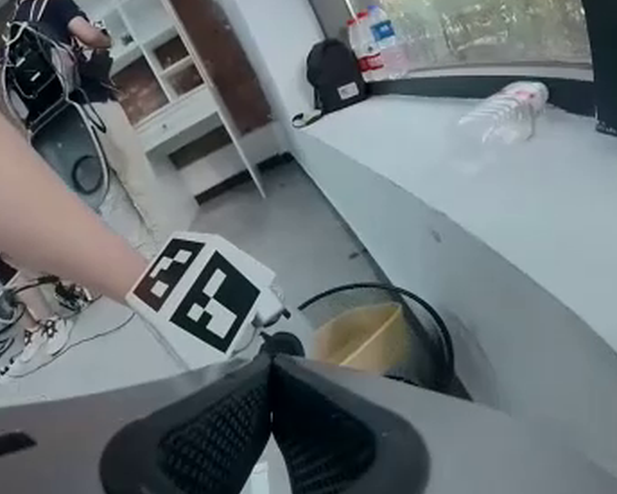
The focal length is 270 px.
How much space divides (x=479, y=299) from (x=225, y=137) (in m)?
1.982

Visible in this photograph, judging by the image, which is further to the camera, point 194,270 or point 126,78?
point 126,78

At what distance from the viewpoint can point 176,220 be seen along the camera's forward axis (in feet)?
5.207

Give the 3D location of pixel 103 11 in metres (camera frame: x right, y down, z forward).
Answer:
(-1.306, -1.522, 1.060)

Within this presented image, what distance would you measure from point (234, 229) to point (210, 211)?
0.504 meters

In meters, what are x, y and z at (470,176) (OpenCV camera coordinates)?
(0.182, -0.073, 0.277)

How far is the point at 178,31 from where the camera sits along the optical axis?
1245 millimetres

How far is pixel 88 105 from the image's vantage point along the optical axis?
76.0cm

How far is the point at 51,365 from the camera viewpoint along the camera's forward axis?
0.964 meters

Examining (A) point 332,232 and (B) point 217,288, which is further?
(A) point 332,232

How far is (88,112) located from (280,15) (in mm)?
829

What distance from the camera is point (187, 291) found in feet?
0.502

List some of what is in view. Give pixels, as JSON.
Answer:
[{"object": "bin", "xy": [424, 320]}, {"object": "container", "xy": [363, 336]}]

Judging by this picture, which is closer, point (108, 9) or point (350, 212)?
point (350, 212)

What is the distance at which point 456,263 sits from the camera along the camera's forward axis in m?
0.271

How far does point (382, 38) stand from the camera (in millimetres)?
619

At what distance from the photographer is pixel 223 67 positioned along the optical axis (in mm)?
1611

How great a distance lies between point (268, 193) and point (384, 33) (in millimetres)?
1157
